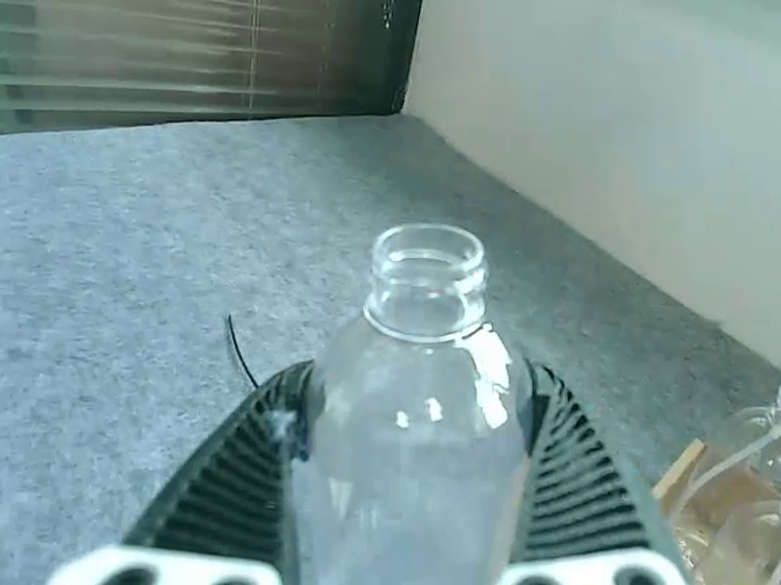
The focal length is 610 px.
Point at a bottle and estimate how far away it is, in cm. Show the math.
Pixel: (419, 395)
Edge pixels: (307, 404), (530, 404)
Span in pixels = 530 − 307 = 223 px
Physical span ≈ 4.2 cm
Distance = focal length × physical span / span in pixels = 610 × 4.2 / 223 = 11.5 cm
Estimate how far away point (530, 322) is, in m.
0.442
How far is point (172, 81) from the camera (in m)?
0.604
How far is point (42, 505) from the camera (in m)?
0.258
